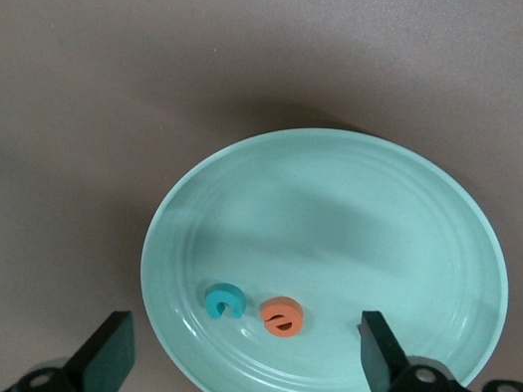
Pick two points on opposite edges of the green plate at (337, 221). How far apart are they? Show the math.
True size: about 19.0 cm
Edge pixels: (141, 268), (504, 268)
Size in pixels = 504 - 141 = 363 px
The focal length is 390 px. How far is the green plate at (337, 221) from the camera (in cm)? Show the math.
Depth = focal length * true size / size in pixels = 390 * 19.0 / 363 = 20.4 cm
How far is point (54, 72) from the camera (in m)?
0.214
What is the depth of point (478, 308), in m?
0.210
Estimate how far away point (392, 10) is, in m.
0.183
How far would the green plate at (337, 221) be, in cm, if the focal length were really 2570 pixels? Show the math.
Depth = focal length * true size / size in pixels = 2570 * 19.0 / 363 = 134.5 cm
